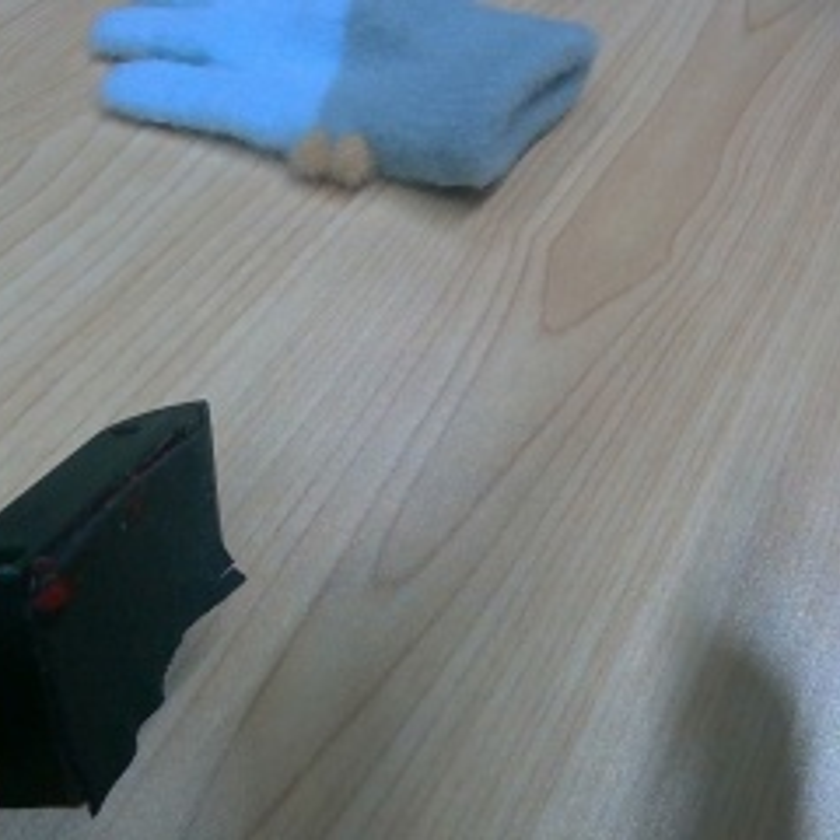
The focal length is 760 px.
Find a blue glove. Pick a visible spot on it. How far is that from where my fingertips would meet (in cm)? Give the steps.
Where the fingertips would meet: at (530, 471), depth ≈ 11.4 cm
Blue glove: at (400, 89), depth ≈ 16.6 cm
Forward = object depth − fingertip depth = 16.6 − 11.4 = 5.2 cm
Right of the fingertips ≈ -2.4 cm
Down from the fingertips ≈ -8.0 cm
Straight-line distance = √(forward² + right² + down²) = √(5.2² + (-2.4)² + (-8.0)²) = 9.8 cm
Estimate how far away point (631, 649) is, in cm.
11.1
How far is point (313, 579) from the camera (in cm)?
11.7
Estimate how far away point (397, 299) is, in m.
0.151
